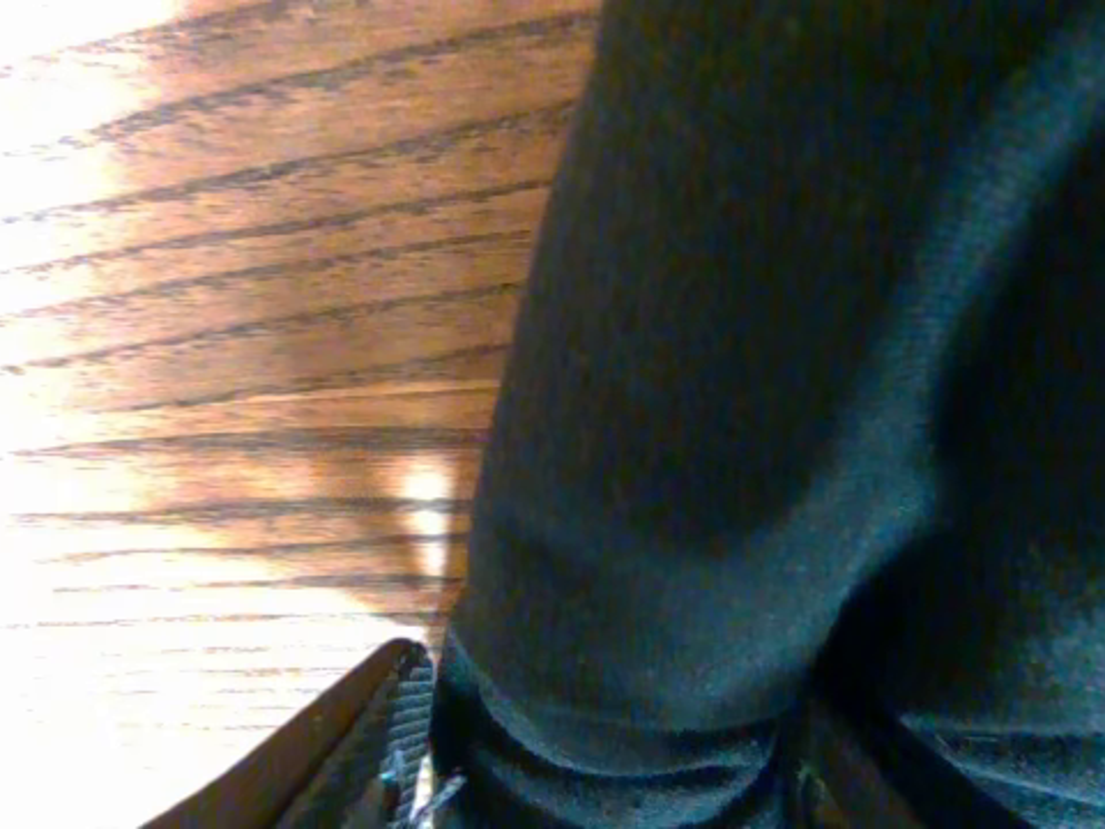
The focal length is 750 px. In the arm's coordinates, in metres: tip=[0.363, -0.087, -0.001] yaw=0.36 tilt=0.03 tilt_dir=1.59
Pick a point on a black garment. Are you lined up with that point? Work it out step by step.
Black garment: pixel (917, 434)
Spot straight below the gripper: (597, 681)
Error right in the image ~ 0.035 m
Error up in the image ~ 0.035 m
Image right, in the arm's axes = (cos(yaw), sin(yaw)) = (cos(0.36), sin(0.36)) = (0.936, 0.352)
Image up, in the arm's axes = (-sin(yaw), cos(yaw)) = (-0.352, 0.936)
Move = error right * image right + error up * image up = 0.035 * (0.936, 0.352) + 0.035 * (-0.352, 0.936) = (0.020, 0.045) m
Target = tip + move = (0.363, -0.087) + (0.020, 0.045) = (0.383, -0.042) m
Length of the move = sqrt(0.020**2 + 0.045**2) = 0.049 m
Lined up (within 0.02 m)? 0.049 >= 0.02, so no
